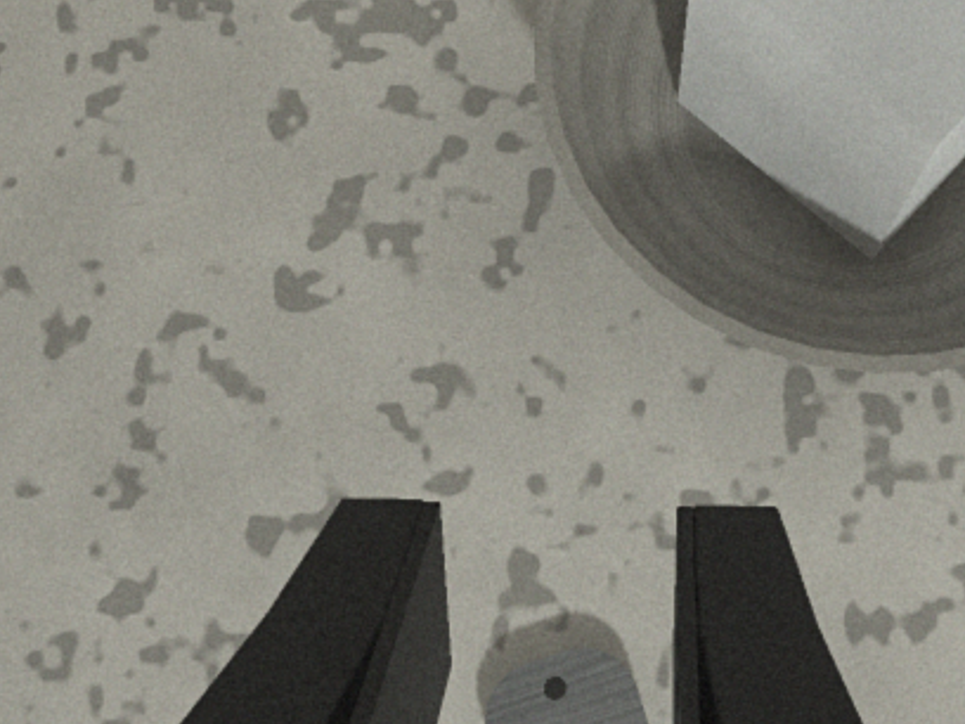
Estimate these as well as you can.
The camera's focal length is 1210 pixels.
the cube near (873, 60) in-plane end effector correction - Right by 43 millimeters; up by 41 millimeters
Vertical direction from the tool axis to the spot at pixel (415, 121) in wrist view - Up
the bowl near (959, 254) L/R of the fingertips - Right
